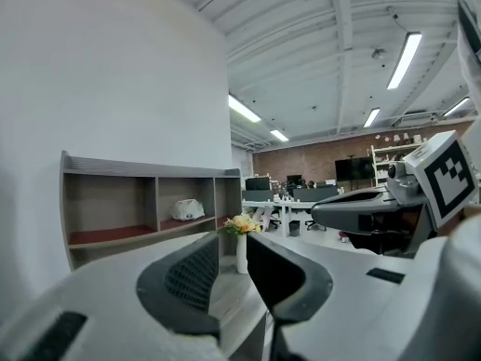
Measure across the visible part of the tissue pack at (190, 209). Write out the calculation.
Real size ≈ 15.8 cm
Edges: (171, 211), (203, 208)
Apparent size = √((203 - 171)² + (211 - 208)²) = 32 px
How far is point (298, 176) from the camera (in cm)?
447.4
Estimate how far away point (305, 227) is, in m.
2.928
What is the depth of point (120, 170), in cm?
46.7
